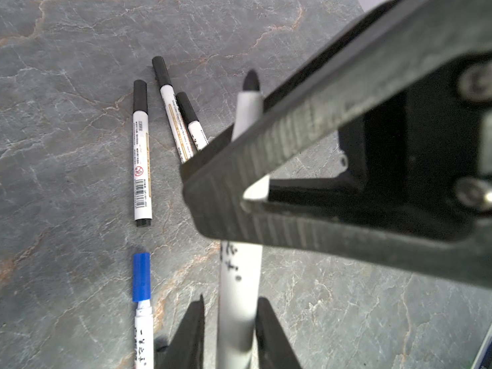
(1) For pointing straight at the black cap located at (x=162, y=76), is the needed shift up or down in the camera frame?
Solution: up
(2) By how much, and which way, is the black cap located at (x=162, y=76) off to the side of the gripper?
Solution: 6.4 centimeters to the left
(3) Approach-axis distance from fingertips to the black cap located at (x=162, y=76), please.
Solution: roughly 20.2 centimeters
(4) What's the distance from the claw tips to the white pen located at (x=240, y=268)?
Solution: roughly 3.4 centimeters
